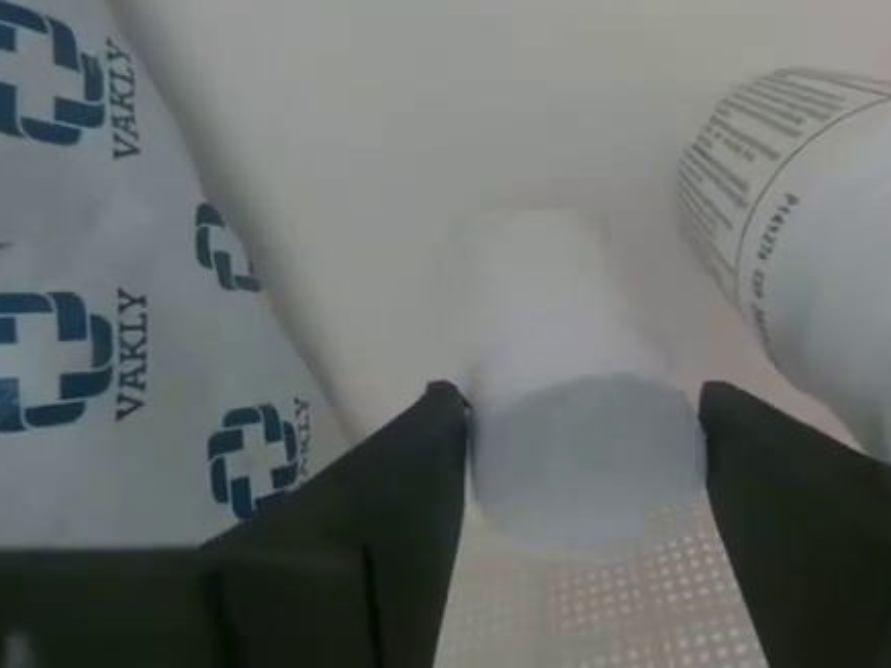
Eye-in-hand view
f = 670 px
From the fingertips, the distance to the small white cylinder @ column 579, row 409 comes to 0.7 in.
